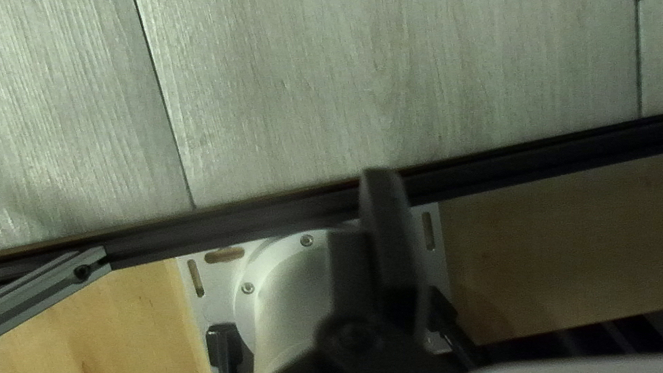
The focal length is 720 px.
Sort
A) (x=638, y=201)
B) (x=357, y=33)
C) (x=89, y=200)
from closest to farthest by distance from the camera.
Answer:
(x=357, y=33), (x=89, y=200), (x=638, y=201)

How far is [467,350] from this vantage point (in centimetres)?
53.3

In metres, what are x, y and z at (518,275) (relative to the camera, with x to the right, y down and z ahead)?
(0.138, 0.066, 0.544)

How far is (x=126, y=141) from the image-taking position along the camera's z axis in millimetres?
477

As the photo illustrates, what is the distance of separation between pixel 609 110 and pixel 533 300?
0.152 metres

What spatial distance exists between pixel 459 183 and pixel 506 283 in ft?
0.336

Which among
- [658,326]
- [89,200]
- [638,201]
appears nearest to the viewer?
[89,200]

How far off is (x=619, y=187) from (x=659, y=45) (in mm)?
100

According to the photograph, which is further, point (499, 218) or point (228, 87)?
point (499, 218)

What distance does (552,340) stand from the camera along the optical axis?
574mm

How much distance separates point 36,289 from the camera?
1.481ft

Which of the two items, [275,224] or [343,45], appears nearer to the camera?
[343,45]

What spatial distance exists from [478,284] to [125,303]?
26.1 centimetres

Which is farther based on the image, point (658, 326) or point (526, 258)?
point (658, 326)

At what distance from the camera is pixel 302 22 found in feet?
1.495

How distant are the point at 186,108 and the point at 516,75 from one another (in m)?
0.217

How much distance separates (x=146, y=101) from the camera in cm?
46.7

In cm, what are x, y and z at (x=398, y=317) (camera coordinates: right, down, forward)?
(1.0, 2.0, 11.3)

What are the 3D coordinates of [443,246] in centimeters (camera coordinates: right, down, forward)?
(8.0, 4.3, 52.6)

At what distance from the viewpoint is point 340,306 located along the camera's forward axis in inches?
4.64

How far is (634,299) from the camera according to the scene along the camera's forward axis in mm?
562

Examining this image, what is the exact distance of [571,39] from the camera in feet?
1.560

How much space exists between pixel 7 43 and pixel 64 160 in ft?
0.270
